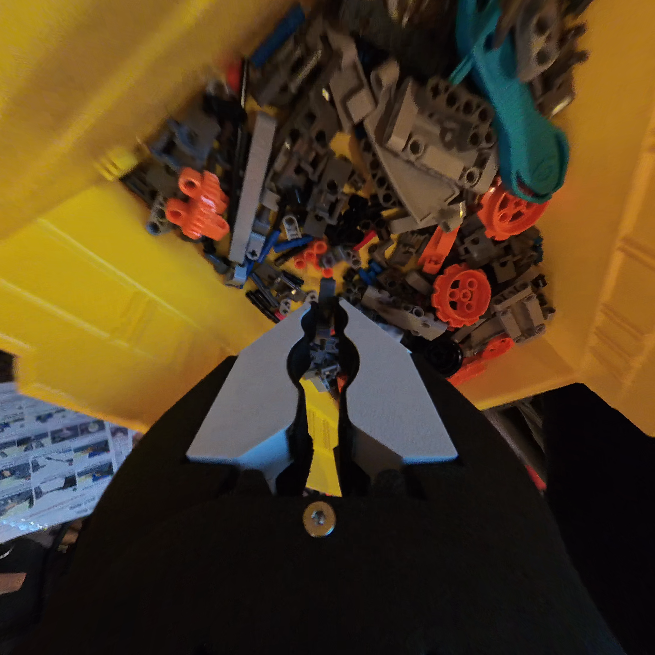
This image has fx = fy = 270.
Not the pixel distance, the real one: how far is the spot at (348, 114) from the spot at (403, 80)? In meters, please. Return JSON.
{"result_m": 0.023}
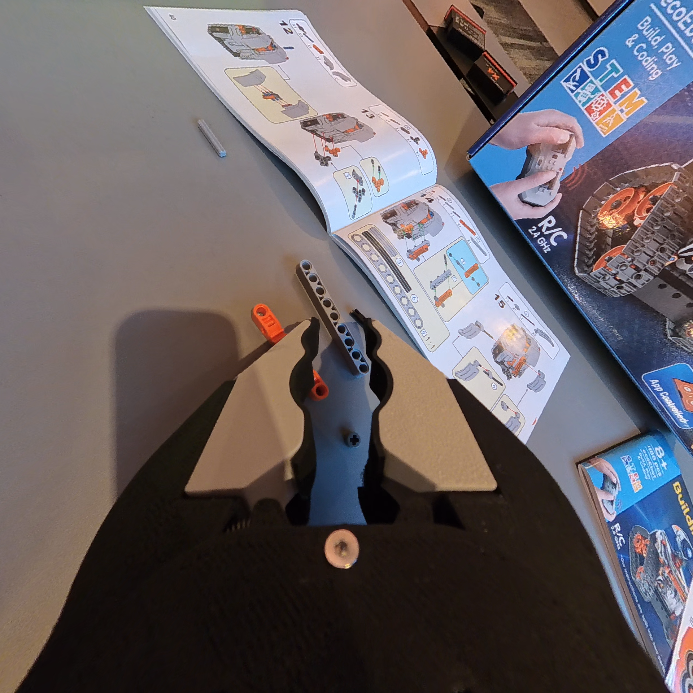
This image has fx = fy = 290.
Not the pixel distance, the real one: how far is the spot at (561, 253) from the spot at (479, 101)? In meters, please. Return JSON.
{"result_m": 0.241}
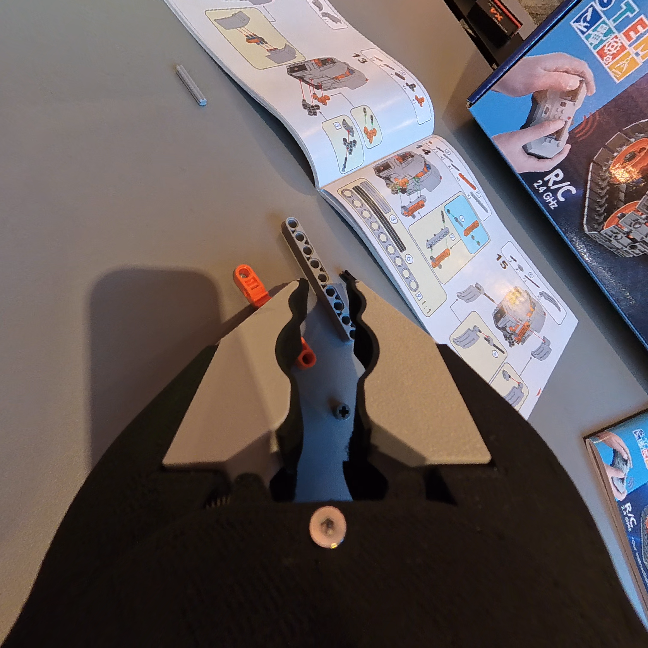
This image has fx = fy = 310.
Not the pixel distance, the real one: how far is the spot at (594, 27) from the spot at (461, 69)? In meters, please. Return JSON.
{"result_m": 0.125}
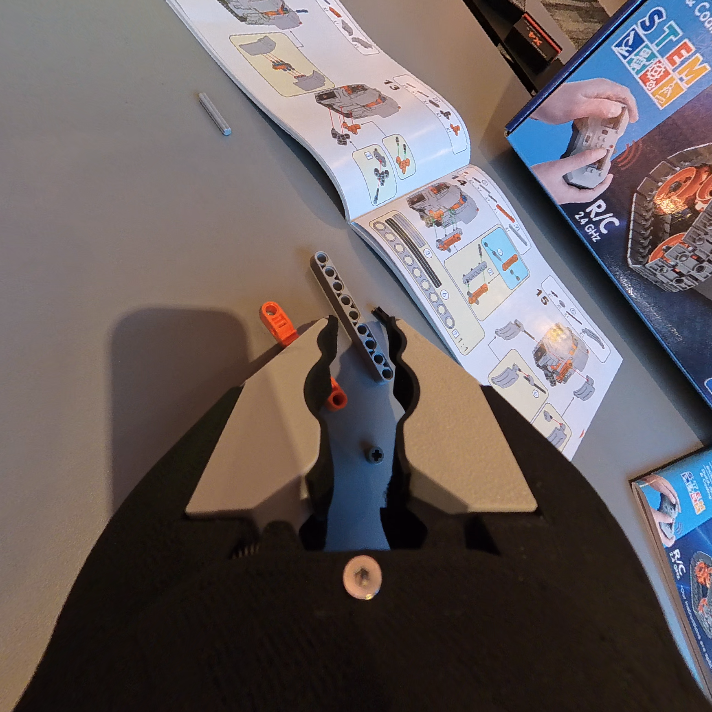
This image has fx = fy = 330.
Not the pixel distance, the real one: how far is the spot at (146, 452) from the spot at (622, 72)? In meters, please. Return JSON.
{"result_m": 0.315}
